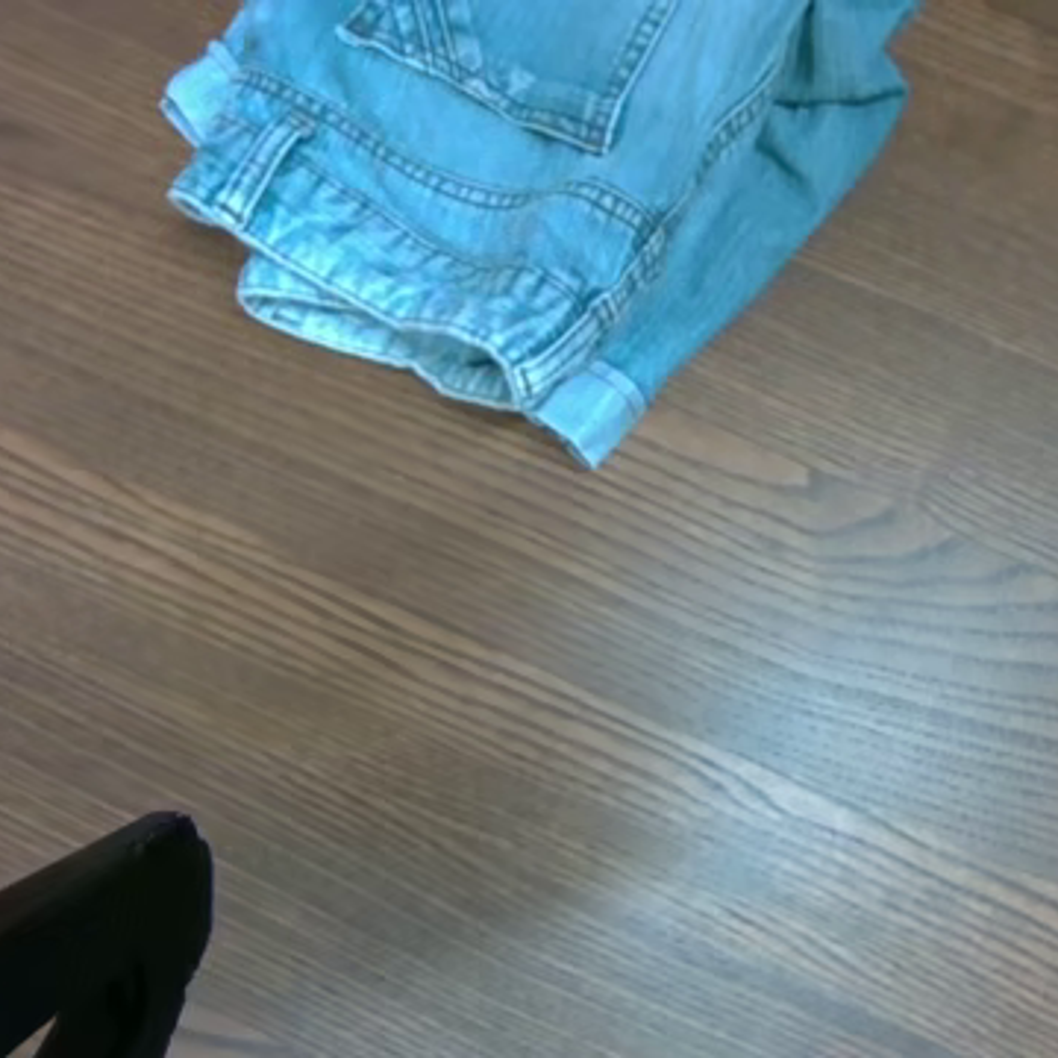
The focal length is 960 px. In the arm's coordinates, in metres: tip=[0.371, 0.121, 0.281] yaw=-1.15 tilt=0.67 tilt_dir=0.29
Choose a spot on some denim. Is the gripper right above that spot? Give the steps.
Denim: pixel (521, 180)
Going straight down, the gripper lands at: (594, 768)
Gap right in the picture ≈ -0.035 m
Gap up in the picture ≈ 0.229 m
Picture right, in the arm's axes = (cos(yaw), sin(yaw)) = (cos(-1.15), sin(-1.15)) = (0.408, -0.913)
Picture up, in the arm's axes = (-sin(yaw), cos(yaw)) = (0.913, 0.408)
Move = gap right * picture right + gap up * picture up = -0.035 * (0.408, -0.913) + 0.229 * (0.913, 0.408) = (0.195, 0.125) m
Goal = tip + move = (0.371, 0.121) + (0.195, 0.125) = (0.566, 0.246) m
Length of the move = sqrt(0.195^2 + 0.125^2) = 0.232 m
Lined up (within 0.02 m)? 0.232 >= 0.02, so no
